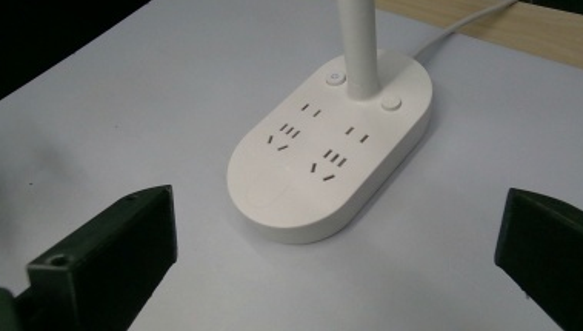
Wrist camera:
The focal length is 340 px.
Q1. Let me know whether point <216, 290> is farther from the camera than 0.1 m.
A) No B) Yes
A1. B) Yes

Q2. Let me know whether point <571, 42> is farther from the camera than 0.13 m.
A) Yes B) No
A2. A) Yes

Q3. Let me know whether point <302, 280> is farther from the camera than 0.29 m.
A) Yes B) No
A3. B) No

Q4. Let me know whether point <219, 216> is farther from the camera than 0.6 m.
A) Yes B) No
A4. B) No

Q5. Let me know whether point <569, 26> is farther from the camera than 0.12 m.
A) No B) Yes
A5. B) Yes

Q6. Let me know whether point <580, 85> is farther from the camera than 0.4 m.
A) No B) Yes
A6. A) No

